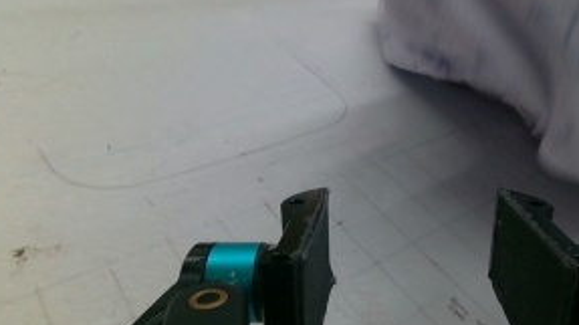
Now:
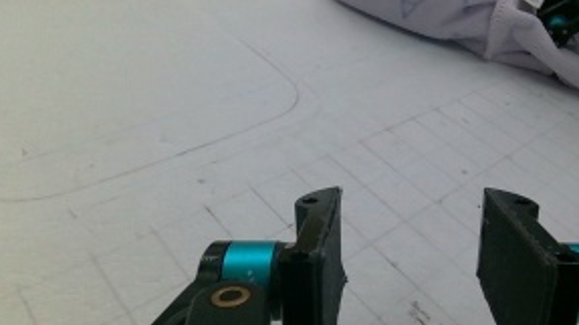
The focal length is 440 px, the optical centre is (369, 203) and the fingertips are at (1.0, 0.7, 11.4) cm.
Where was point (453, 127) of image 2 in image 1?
[490, 143]
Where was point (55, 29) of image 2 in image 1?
[132, 42]
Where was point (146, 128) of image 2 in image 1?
[211, 131]
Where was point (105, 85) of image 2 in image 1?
[176, 93]
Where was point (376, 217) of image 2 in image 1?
[418, 219]
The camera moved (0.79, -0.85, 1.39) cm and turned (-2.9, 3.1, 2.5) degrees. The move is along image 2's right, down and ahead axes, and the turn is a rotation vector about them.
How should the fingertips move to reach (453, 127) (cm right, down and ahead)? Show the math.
In image 1: (490, 143)
Lens distortion: small
Without the rotation = (490, 143) rotated by (2.9, -3.1, -2.5) degrees = (462, 116)
Disparity in y = 116 - 127 = -11 px
Pixels from centre = 116 - 203 = -87 px
Depth = (focal length * move down - pixels from centre * move ahead) / disparity = (440 * (-0.85) - (-87) * 1.39) / (-11) = (-374 - (-120.93)) / (-11) = -253.07 / (-11) = 23.0 cm
Right of the camera = (x - centre x) * depth / focal length = (453 - 369) * 23.0 / 440 = 4.4 cm
Down from the camera = (y - centre y) * depth / focal length = (127 - 203) * 23.0 / 440 = -4.0 cm
Offset = (right, down, depth) - fingertips = (4.4, -4.0, 23.0) - (1.0, 0.7, 11.4) = (3.4, -4.7, 11.6) cm
Would closing now pinch that exact spot? no
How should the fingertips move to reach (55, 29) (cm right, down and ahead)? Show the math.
In image 1: (132, 42)
Lens distortion: small
Without the rotation = (132, 42) rotated by (2.9, -3.1, -2.5) degrees = (87, 22)
Disparity in x = 87 - 55 = 32 px
Pixels from centre = 87 - 369 = -282 px
Depth = (focal length * move right - pixels from centre * move ahead) / disparity = (440 * 0.79 - (-282) * 1.39) / 32 = (347.6 - (-391.98)) / 32 = 739.58 / 32 = 23.1 cm
Right of the camera ≈ -16.7 cm
Down from the camera ≈ -9.3 cm
Offset = (right, down, depth) - fingertips = (-16.7, -9.3, 23.1) - (1.0, 0.7, 11.4) = (-17.7, -10.0, 11.7) cm
Would closing now pinch that exact spot? no
